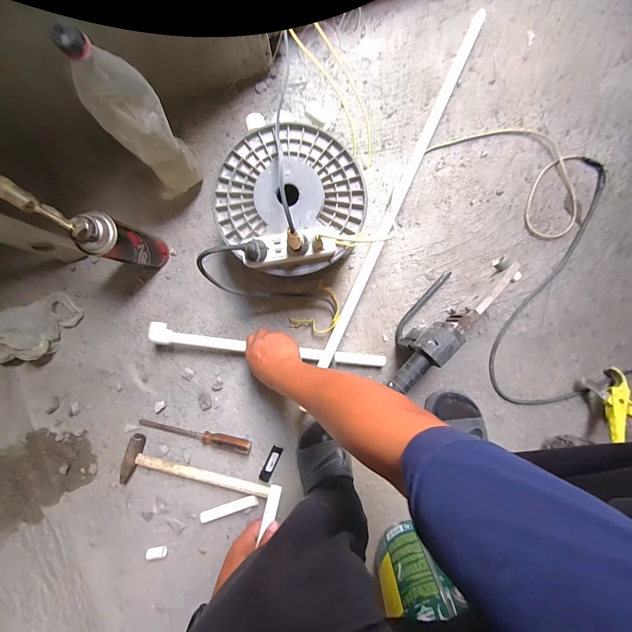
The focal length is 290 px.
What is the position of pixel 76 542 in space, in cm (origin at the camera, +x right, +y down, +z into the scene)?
(-52.3, 49.6, 64.3)

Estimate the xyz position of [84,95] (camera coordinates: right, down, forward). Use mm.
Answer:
(-292, -279, 372)

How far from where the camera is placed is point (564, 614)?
0.429 ft

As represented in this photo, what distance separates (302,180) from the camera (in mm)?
460

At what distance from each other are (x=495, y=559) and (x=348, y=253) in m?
0.515

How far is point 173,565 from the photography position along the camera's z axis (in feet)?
2.187

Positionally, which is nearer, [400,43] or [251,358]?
[251,358]

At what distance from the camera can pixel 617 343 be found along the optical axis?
60.6 centimetres

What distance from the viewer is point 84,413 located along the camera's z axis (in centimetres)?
63.3

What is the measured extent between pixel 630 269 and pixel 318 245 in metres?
0.659

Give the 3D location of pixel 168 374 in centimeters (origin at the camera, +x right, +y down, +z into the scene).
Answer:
(-31.3, 12.4, 62.5)

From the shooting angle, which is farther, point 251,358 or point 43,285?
point 43,285

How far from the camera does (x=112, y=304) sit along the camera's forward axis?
62.2 centimetres

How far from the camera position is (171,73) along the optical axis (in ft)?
1.748

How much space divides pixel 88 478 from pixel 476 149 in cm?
108.8

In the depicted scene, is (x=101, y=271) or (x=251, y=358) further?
(x=101, y=271)

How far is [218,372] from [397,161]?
0.572 metres

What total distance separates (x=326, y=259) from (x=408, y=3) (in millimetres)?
603

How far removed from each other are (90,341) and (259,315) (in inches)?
14.41

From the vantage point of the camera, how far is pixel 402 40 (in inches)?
23.70

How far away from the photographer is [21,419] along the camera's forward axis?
0.618 metres
